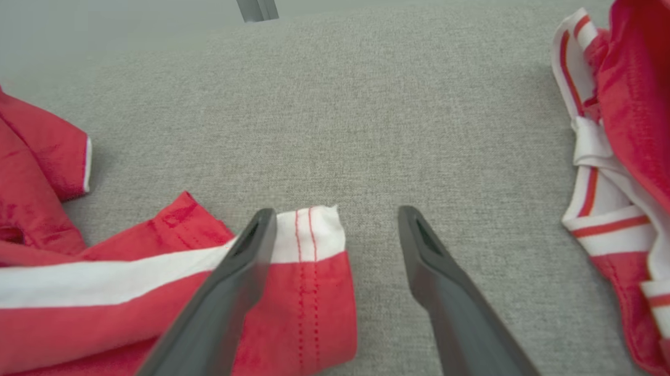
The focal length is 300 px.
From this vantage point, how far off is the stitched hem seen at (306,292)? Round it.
4 in

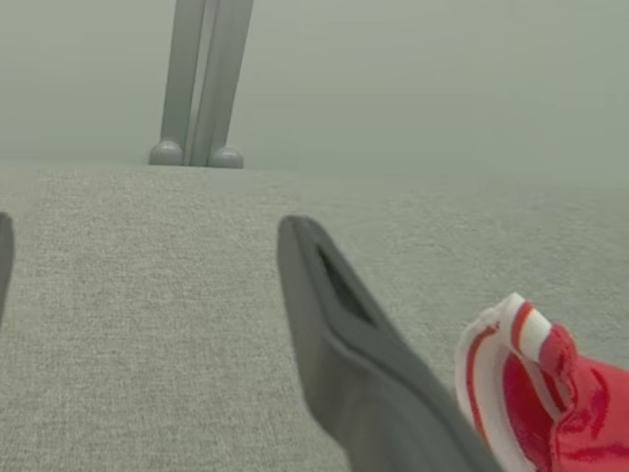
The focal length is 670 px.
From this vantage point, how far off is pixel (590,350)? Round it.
14 in

